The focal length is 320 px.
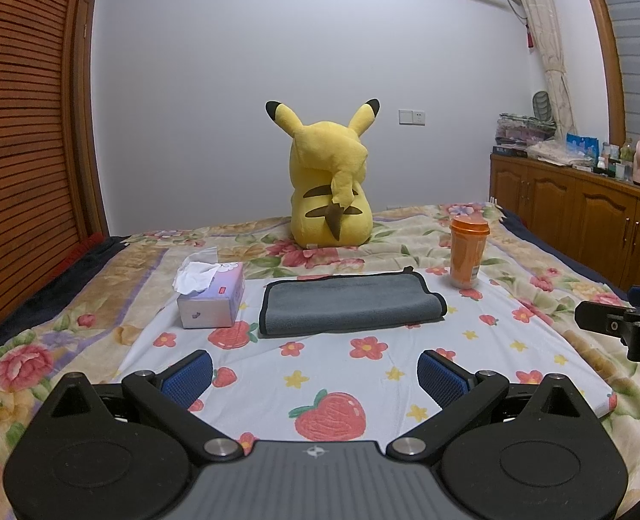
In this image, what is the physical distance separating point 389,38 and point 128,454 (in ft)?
6.93

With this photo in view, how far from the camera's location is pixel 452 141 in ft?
6.01

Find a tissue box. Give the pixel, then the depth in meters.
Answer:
(212,297), 0.480 meters

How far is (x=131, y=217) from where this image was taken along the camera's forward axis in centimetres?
177.0

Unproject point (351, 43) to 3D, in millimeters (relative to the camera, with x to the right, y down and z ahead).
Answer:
(185, -1283, 1564)

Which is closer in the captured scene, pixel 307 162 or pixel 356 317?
pixel 356 317

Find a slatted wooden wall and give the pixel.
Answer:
[23, 153]

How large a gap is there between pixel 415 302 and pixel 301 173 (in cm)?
53.4

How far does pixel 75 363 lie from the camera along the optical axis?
1.248 ft

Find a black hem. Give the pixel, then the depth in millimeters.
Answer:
(351,274), 657 millimeters

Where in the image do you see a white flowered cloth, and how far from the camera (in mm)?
(357,368), 396 mm

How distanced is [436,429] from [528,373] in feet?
1.31

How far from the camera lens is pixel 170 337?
0.46 meters

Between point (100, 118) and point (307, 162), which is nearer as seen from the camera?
point (307, 162)

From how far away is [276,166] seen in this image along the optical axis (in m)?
1.79

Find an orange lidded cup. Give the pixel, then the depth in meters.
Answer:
[467, 250], 0.568 meters

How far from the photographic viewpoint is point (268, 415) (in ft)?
1.05

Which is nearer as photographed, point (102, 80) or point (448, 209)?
point (448, 209)

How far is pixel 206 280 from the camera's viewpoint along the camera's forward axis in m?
0.52

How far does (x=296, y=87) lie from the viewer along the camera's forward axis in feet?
5.37

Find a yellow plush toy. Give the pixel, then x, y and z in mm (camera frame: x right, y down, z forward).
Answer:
(331, 188), at (30, -188, 826)

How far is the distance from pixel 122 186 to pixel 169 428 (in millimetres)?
2095

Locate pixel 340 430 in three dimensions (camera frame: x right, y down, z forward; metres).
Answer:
(0.022, 0.178, 0.300)
